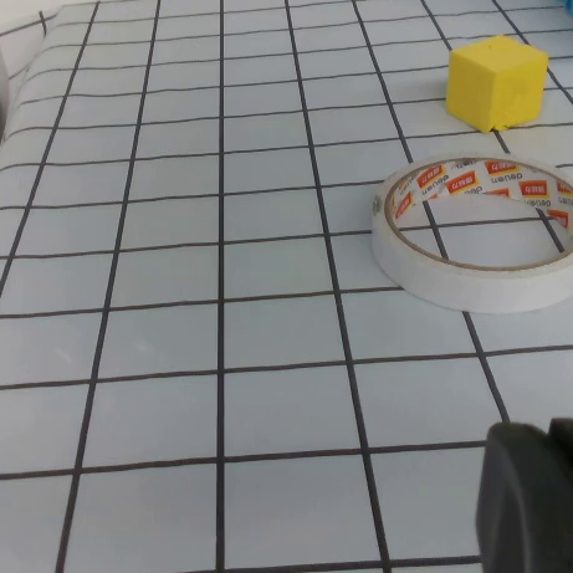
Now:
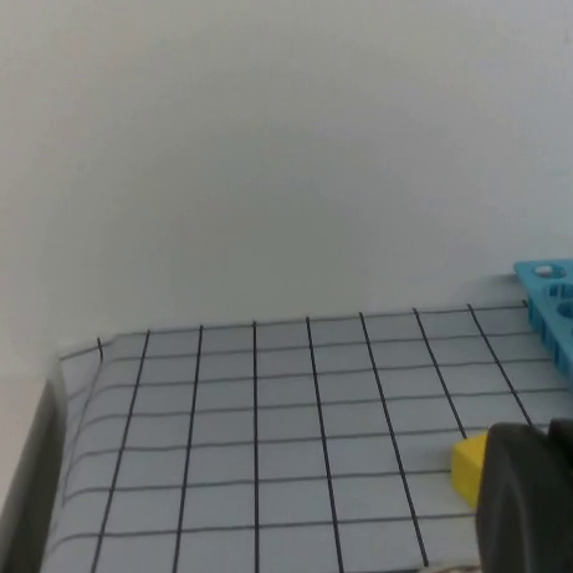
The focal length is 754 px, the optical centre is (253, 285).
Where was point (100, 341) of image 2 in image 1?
[42, 15]
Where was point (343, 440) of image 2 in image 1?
[322, 80]
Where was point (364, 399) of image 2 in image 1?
[348, 47]
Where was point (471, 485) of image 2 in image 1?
[470, 96]
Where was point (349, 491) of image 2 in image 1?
[328, 120]
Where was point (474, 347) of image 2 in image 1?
[475, 0]
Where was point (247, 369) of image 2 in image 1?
[213, 28]
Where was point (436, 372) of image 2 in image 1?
[432, 21]
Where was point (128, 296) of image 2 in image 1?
out of view
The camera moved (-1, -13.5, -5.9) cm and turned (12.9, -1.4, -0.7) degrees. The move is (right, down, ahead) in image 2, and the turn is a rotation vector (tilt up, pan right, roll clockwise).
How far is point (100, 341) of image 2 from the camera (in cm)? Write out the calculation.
In image 1: (42, 15)
Lens distortion: small
Corrected for the turn = (42, 15) rotated by (-12.9, 1.4, 0.7) degrees = (74, 194)
Disparity in y = 194 - 341 = -147 px
Pixels from centre = 194 - 285 = -91 px
Depth = (focal length * move down - pixels from centre * move ahead) / disparity = (754 * (-13.5) - (-91) * (-5.9)) / (-147) = (-10179 - 536.9) / (-147) = -10715.9 / (-147) = 72.9 cm
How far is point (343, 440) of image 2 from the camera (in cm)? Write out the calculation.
In image 1: (322, 80)
Lens distortion: small
Corrected for the turn = (322, 80) rotated by (-12.9, 1.4, 0.7) degrees = (339, 255)
Disparity in y = 255 - 440 = -185 px
Pixels from centre = 255 - 285 = -30 px
Depth = (focal length * move down - pixels from centre * move ahead) / disparity = (754 * (-13.5) - (-30) * (-5.9)) / (-185) = (-10179 - 177) / (-185) = -10356 / (-185) = 56.0 cm
